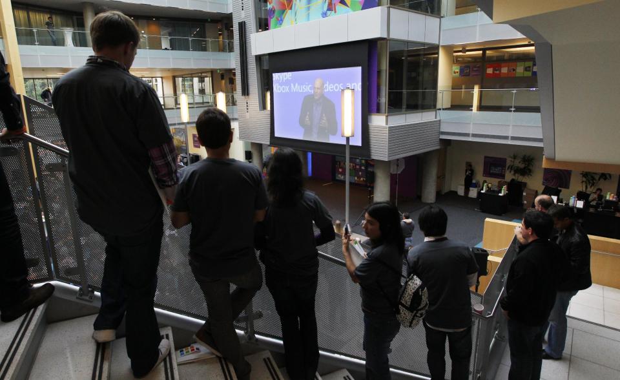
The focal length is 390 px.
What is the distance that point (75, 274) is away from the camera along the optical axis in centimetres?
235

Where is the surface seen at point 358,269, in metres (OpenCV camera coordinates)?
(0.30, 0.49, 2.38)

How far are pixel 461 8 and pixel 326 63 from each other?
648cm

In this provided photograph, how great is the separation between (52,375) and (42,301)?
47 centimetres

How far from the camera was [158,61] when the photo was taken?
20688mm

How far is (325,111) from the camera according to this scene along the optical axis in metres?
14.2

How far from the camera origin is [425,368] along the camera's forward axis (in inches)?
146

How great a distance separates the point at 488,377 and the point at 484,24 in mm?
12960

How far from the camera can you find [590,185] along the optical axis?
1333cm

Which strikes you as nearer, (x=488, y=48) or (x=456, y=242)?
(x=456, y=242)

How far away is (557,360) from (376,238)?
10.7 feet

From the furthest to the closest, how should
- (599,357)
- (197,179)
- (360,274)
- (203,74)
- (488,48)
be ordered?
1. (203,74)
2. (488,48)
3. (599,357)
4. (360,274)
5. (197,179)

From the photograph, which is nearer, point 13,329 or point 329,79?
point 13,329

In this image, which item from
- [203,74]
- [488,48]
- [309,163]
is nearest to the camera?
[488,48]

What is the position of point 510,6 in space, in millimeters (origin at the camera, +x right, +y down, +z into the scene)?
(1377, -1262, 2658)

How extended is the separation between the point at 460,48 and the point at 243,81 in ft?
31.5

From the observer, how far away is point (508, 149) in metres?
15.1

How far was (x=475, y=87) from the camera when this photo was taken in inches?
508

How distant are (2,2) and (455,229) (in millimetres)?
16476

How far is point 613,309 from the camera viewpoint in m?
6.98

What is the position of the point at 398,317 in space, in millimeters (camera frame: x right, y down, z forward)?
(552, 799, 2426)

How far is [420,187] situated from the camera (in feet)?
55.2

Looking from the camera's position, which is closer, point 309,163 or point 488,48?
point 488,48
